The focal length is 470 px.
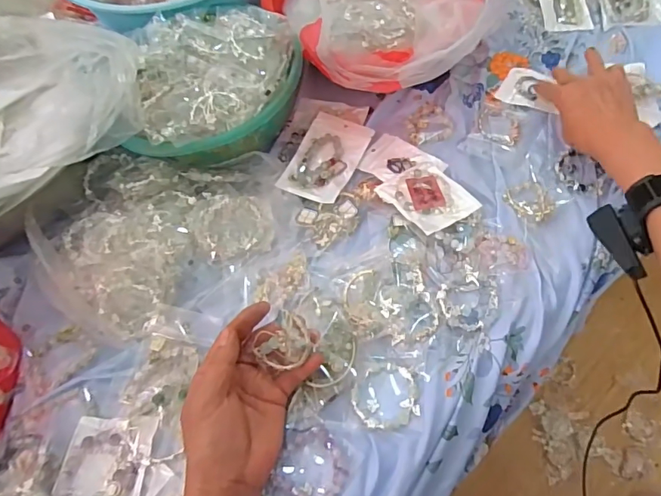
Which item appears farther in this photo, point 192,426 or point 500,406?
point 500,406

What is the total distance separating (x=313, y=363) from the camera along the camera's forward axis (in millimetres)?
413

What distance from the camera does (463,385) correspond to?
1.397 ft

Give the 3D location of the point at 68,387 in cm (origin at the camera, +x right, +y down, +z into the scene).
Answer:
(-23.6, 12.5, 48.2)

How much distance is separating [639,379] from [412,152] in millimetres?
829

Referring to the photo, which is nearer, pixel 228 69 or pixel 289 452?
pixel 289 452

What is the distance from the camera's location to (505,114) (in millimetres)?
570

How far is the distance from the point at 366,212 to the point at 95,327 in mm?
298

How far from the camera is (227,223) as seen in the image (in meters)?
0.533

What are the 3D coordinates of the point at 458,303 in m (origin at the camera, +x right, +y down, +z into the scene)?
(0.132, 0.055, 0.468)

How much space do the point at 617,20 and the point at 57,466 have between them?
33.33 inches

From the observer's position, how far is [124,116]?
474 millimetres

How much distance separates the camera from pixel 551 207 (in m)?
0.494

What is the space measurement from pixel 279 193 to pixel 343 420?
10.02 inches

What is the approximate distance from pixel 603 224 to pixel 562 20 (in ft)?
1.294

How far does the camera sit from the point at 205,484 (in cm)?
37.2

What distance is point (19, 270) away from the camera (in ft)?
1.800

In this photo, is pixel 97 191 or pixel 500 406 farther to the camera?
pixel 97 191

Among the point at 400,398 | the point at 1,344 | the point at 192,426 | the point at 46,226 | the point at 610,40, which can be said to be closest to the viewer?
the point at 192,426

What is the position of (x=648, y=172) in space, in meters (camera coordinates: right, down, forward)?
(0.294, -0.070, 0.391)

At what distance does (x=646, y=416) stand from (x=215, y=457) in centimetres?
100.0

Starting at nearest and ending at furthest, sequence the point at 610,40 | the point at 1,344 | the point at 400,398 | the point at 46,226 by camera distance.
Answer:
the point at 400,398 < the point at 1,344 < the point at 46,226 < the point at 610,40

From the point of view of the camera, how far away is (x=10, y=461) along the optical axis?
0.460 meters
